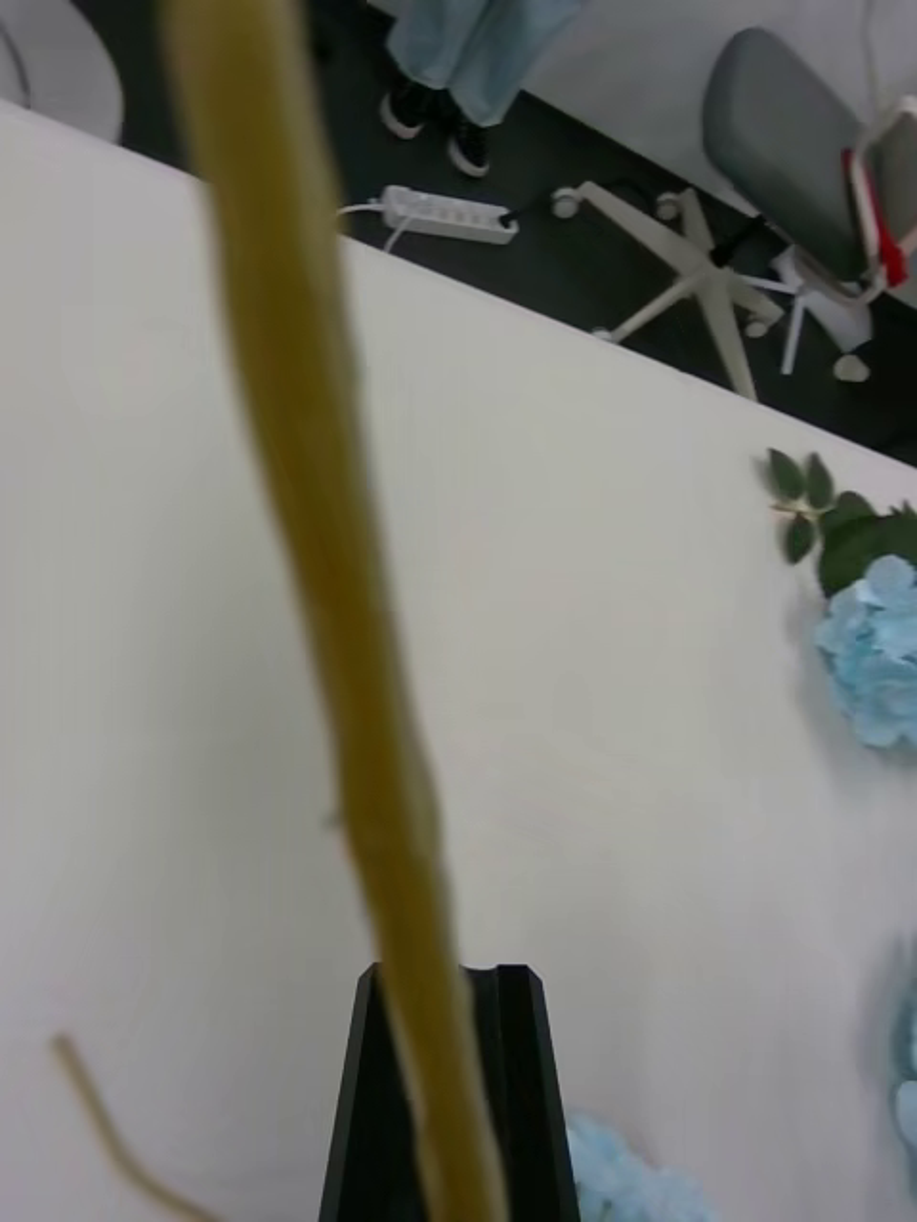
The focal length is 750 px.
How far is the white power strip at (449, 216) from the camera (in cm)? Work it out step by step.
True size ~ 8.1 cm
Edges: (445, 235), (453, 199)
Apparent size = sqrt((453 - 445)**2 + (235 - 199)**2) = 37 px
Distance from the camera = focal length * true size / apparent size = 750 * 8.1 / 37 = 164.2 cm
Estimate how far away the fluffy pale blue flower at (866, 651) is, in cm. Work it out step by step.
True size ~ 12.0 cm
Edges: (866, 573), (866, 743)
Apparent size = 743 - 573 = 170 px
Distance from the camera = focal length * true size / apparent size = 750 * 12.0 / 170 = 52.9 cm
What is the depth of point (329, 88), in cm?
153.9
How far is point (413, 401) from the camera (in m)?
0.428
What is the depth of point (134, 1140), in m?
0.260
